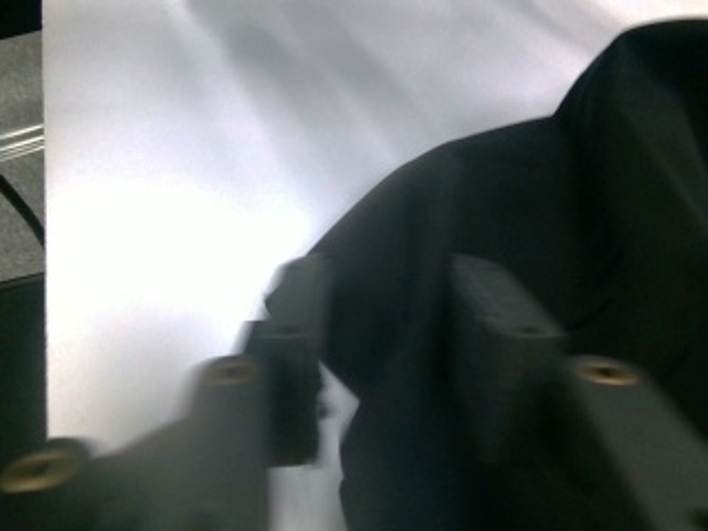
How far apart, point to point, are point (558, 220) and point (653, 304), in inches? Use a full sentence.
The actual distance between point (558, 220) and point (653, 304) is close to 1.2 inches.

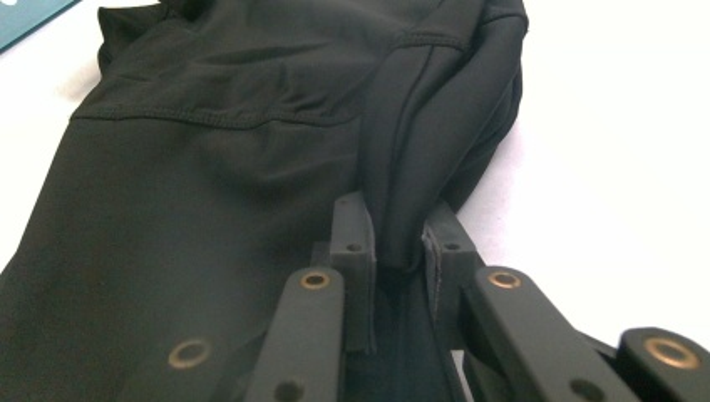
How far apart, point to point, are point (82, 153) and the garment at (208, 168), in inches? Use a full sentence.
The actual distance between point (82, 153) and the garment at (208, 168) is close to 2.8 inches.

